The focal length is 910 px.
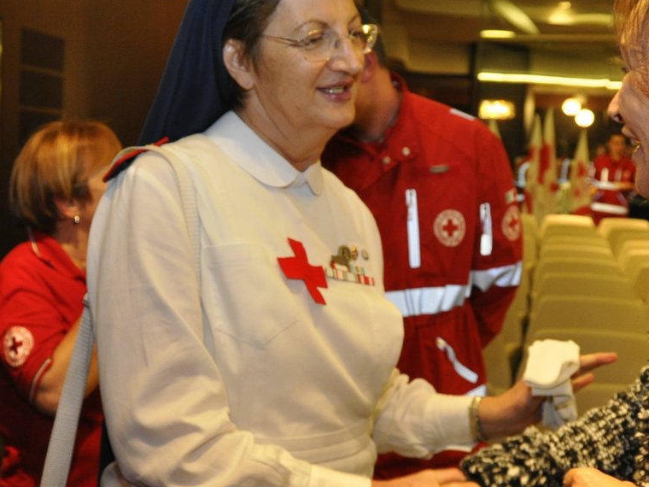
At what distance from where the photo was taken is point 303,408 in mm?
1357

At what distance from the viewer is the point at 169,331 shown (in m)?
1.20

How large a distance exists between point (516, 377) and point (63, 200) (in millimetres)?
2394

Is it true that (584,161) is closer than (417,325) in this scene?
No

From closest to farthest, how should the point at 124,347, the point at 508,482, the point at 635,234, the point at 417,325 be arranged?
the point at 124,347, the point at 508,482, the point at 417,325, the point at 635,234

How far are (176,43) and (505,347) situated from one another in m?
2.47

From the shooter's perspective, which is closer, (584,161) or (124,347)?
(124,347)

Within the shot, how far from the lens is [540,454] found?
1482 millimetres

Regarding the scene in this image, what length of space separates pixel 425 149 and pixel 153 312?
4.42 feet

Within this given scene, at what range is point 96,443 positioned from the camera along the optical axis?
61.2 inches

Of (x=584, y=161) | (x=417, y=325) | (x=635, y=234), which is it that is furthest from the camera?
(x=635, y=234)

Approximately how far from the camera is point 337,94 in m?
1.38

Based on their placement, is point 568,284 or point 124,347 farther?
point 568,284

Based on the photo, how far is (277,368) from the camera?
132 centimetres

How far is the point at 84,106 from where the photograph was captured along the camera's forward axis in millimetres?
1482

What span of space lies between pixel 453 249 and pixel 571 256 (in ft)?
7.83

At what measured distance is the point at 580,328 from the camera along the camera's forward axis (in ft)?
11.1

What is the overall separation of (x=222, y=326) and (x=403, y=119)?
3.91ft

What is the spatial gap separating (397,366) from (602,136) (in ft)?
5.52

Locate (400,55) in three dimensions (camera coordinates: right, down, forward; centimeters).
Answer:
(16, -39, 188)

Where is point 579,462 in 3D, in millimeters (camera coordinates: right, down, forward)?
(417, 358, 1450)

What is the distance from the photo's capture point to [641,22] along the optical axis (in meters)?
1.12

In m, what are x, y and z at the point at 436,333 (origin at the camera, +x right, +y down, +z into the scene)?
(0.31, 0.25, 2.46)
